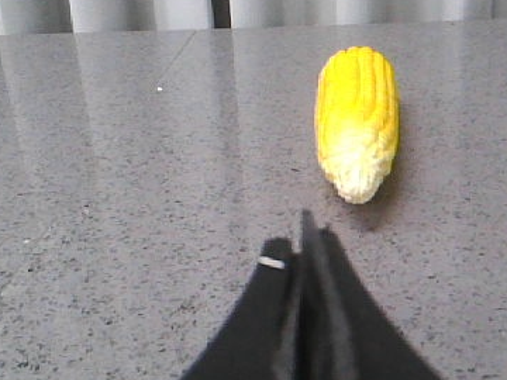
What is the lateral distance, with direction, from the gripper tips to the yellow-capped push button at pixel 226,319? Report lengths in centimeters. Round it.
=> I can't find the yellow-capped push button in this picture.
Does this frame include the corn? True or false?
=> True
